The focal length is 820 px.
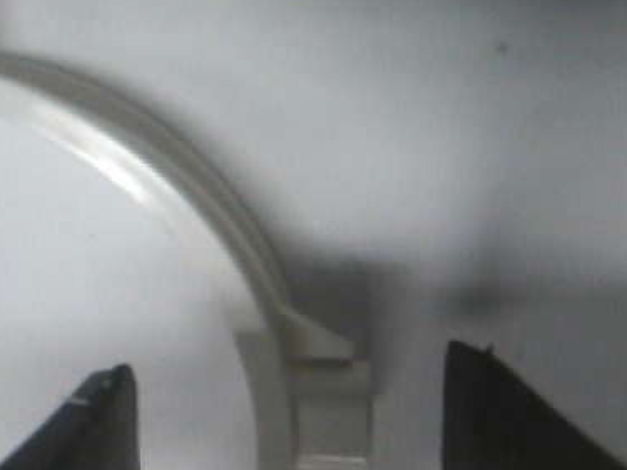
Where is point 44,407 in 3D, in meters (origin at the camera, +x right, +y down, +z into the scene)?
(-0.052, 0.033, 0.159)

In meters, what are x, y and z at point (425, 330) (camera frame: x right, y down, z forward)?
(0.019, 0.016, 0.145)

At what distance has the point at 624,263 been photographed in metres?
0.137

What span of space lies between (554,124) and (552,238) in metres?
0.019

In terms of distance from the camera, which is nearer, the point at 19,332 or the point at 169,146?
the point at 169,146

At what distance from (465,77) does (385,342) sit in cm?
4.8

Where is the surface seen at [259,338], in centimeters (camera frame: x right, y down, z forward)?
(-0.8, 1.6, 13.0)

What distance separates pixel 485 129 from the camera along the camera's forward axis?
135 mm

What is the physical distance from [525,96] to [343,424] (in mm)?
60

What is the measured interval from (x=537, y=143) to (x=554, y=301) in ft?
0.089

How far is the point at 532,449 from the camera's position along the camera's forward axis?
89 millimetres

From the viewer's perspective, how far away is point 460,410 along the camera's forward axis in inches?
4.43

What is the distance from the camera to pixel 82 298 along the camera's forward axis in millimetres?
152

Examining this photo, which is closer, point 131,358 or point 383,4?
point 383,4

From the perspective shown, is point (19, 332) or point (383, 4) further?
point (19, 332)

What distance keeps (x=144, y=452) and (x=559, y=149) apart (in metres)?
0.094

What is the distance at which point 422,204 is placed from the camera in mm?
139

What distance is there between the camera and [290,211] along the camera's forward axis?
14.3cm

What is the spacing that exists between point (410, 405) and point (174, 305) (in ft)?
0.151

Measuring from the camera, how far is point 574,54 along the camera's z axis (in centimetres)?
13.0

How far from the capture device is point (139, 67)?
13.9 centimetres
